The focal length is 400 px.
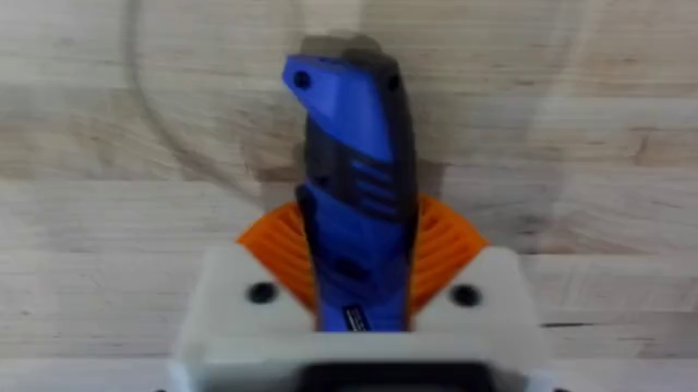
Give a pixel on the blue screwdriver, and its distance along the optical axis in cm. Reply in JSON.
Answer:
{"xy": [354, 163], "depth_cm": 17.0}

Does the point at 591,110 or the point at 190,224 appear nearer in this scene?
the point at 591,110

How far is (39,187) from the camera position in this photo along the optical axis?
0.659 feet

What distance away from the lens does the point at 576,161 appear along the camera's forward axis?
0.199 metres

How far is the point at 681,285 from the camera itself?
0.798 ft

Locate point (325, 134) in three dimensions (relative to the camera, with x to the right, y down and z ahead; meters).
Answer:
(-0.012, -0.024, 0.170)

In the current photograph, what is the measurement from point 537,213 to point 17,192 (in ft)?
0.884

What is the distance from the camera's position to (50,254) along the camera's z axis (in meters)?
0.222

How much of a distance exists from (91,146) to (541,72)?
212mm

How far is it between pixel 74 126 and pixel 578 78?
23.2 cm

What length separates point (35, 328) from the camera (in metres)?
0.251

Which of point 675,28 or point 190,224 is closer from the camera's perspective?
point 675,28

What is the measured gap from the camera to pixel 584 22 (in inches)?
6.56

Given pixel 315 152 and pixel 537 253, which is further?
pixel 537 253

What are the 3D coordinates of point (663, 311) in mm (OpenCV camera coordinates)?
(198, 78, 254)

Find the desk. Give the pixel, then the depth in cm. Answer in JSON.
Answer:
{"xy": [98, 218], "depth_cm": 21.0}

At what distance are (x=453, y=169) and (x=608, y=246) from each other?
0.353 ft

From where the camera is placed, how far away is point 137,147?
191mm

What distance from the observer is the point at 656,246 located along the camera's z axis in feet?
0.747
